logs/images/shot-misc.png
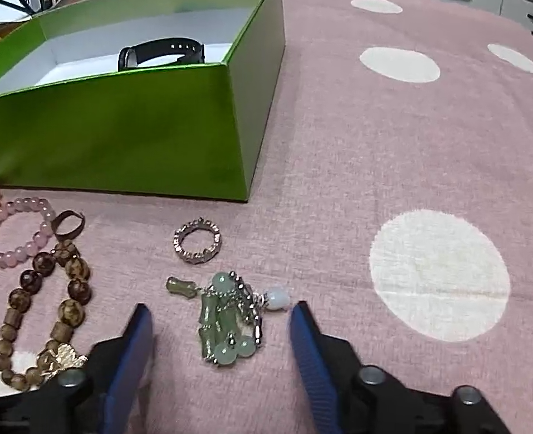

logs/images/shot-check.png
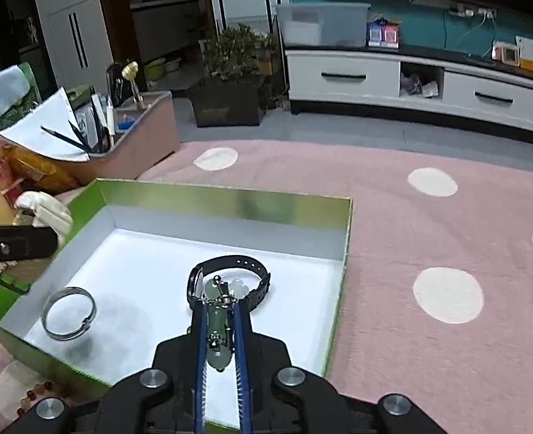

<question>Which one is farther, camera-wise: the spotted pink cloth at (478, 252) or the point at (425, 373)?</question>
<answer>The spotted pink cloth at (478, 252)</answer>
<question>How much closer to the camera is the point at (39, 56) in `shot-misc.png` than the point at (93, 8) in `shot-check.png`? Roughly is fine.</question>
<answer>70 inches</answer>
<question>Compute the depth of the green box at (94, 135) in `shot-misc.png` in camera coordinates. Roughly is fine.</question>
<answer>6 inches</answer>
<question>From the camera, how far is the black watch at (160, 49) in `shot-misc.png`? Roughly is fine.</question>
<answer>11 inches</answer>
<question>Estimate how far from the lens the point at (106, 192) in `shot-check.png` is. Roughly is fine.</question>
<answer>14 inches</answer>
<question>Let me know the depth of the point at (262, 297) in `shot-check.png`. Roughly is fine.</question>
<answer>11 inches</answer>
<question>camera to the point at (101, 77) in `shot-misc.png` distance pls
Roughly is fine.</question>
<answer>5 inches</answer>
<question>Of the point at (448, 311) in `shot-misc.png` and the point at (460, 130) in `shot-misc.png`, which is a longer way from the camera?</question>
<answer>The point at (460, 130) in `shot-misc.png`</answer>
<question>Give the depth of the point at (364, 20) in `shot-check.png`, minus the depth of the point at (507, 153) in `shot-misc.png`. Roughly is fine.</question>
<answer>51 inches</answer>
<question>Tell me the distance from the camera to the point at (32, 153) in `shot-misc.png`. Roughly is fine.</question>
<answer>6 inches</answer>
